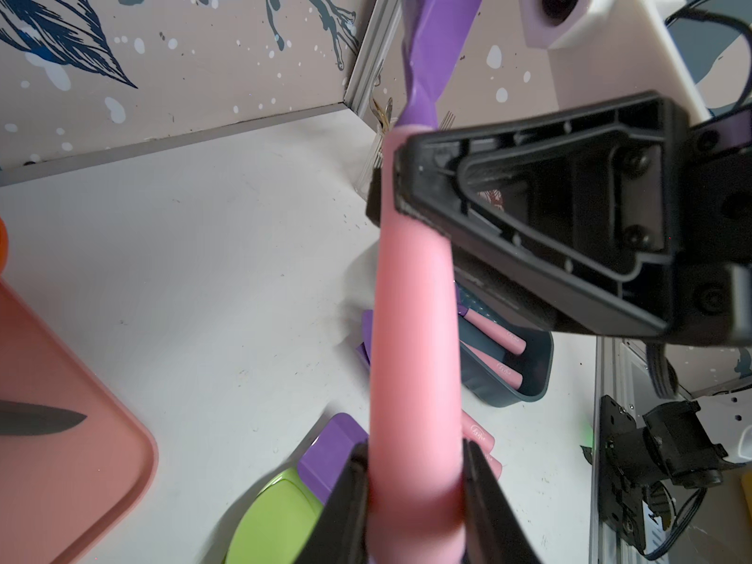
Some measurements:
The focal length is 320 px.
Teleop check — nudging the hand 3 cm forward, would it still be short of the pink tray seen at [57, 486]? Yes
Check: the pink tray seen at [57, 486] lies to the left of the end effector? Yes
State the up/down offset of the pink tray seen at [57, 486] from the gripper's pointing line in the tool frame. Use a full sentence. The vertical component of the pink tray seen at [57, 486]'s offset from the gripper axis, in the wrist image, is 12.5 cm down.
